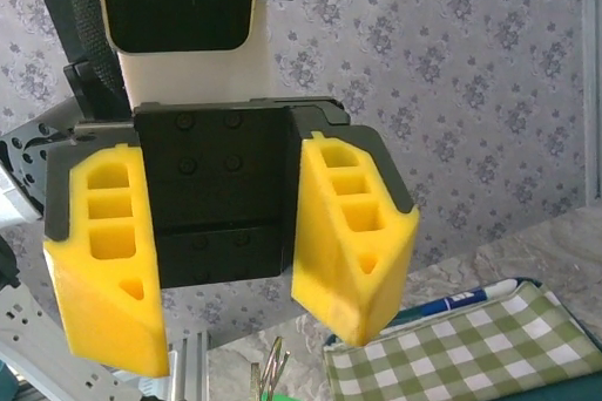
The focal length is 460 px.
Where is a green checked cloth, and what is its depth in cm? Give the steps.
Position in the image: (513, 342)
Edges: (331, 389), (575, 322)
Span in pixels = √((575 − 331)² + (389 − 322)²) = 253 px
True span ≈ 29.9 cm
Distance from the camera = focal length × true span ÷ span in pixels = 460 × 29.9 ÷ 253 = 54.4 cm
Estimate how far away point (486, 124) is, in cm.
70.7
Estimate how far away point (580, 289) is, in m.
0.595
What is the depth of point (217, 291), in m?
0.811
